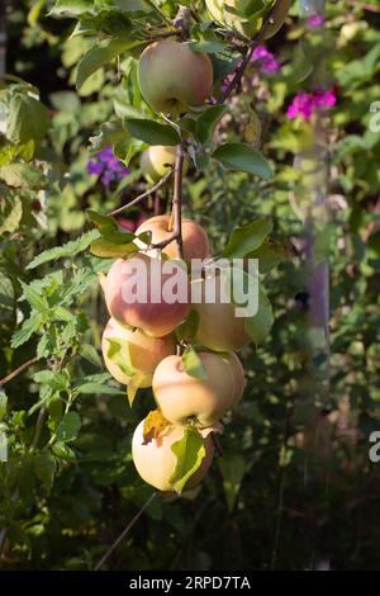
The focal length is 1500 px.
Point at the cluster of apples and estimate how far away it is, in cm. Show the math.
Location: (164, 360)
Edges: (158, 216), (186, 487)
Size in the image = sqrt((186 - 158)^2 + (487 - 216)^2) = 272 px
Real size ≈ 20.6 cm
Depth = focal length * real size / size in the image = 1500 * 20.6 / 272 = 113.6 cm
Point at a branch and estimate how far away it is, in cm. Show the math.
Location: (124, 531)
Edges: (95, 570), (156, 492)
Size in the image = sqrt((156 - 95)^2 + (570 - 492)^2) = 99 px
Real size ≈ 9.7 cm
Depth = focal length * real size / size in the image = 1500 * 9.7 / 99 = 147.0 cm
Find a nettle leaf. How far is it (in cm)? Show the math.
Location: (65, 250)
Edges: (27, 266), (98, 235)
Size in the image = sqrt((98 - 27)^2 + (266 - 235)^2) = 77 px
Real size ≈ 6.8 cm
Depth = focal length * real size / size in the image = 1500 * 6.8 / 77 = 132.5 cm
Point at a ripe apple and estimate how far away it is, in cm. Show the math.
Location: (196, 391)
Edges: (155, 398), (242, 379)
Size in the image = sqrt((242 - 155)^2 + (398 - 379)^2) = 89 px
Real size ≈ 6.7 cm
Depth = focal length * real size / size in the image = 1500 * 6.7 / 89 = 112.9 cm
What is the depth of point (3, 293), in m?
1.437
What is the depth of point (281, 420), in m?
1.989
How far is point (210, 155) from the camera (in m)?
1.186
